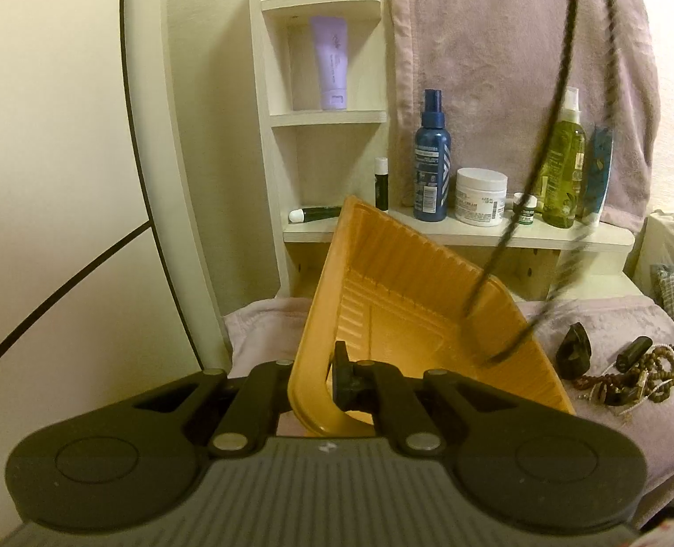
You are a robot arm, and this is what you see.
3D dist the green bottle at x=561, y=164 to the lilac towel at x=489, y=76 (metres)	0.137
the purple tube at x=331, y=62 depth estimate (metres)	0.293
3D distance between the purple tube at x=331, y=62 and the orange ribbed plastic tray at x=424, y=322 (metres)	0.289
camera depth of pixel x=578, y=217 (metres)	0.369
